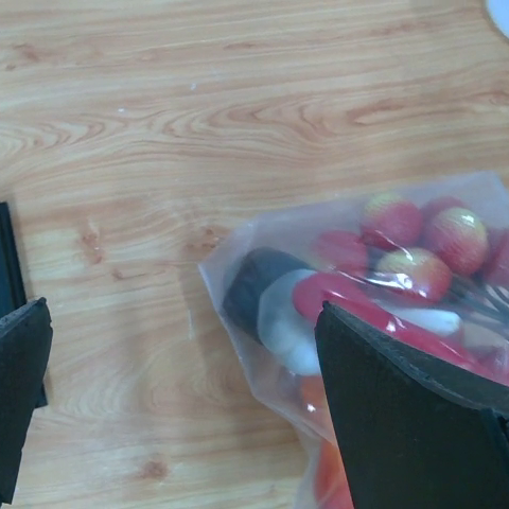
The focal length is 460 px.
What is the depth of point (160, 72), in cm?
39.0
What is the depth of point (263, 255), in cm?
30.1
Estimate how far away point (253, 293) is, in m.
0.28
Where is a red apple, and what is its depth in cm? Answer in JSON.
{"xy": [411, 270], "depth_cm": 25.5}
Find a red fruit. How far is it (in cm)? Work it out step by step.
Location: (455, 239)
Endpoints: (434, 216), (484, 261)
Size in pixels = √((484 - 434)² + (261 - 216)²) = 67 px
Actual size ≈ 3.7 cm
Distance from the camera = focal length · actual size / size in pixels = 460 · 3.7 / 67 = 25.4 cm
